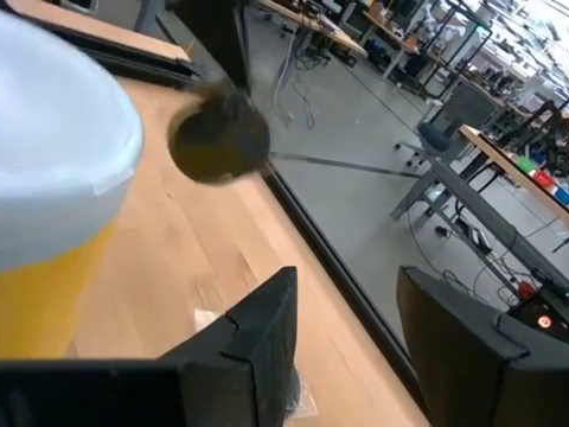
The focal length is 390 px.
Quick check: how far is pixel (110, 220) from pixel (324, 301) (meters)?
0.353

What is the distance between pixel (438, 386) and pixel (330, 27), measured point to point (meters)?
2.878

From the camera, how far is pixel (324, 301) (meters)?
0.456

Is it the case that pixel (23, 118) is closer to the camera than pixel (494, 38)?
yes

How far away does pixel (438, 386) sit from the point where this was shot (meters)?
0.079

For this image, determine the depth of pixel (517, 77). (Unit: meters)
3.870

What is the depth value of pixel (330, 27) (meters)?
2.625

